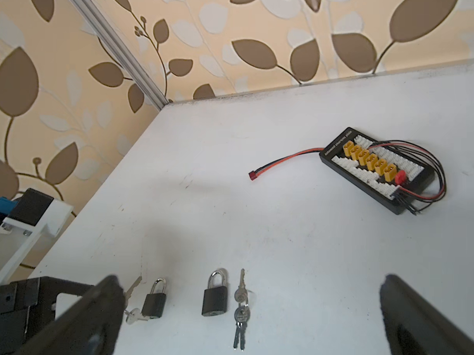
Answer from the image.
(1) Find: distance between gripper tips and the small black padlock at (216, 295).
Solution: 28.4 centimeters
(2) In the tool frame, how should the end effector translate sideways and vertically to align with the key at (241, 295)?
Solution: 1.1 centimeters left / 22.7 centimeters down
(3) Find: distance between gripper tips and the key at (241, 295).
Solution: 27.4 centimeters
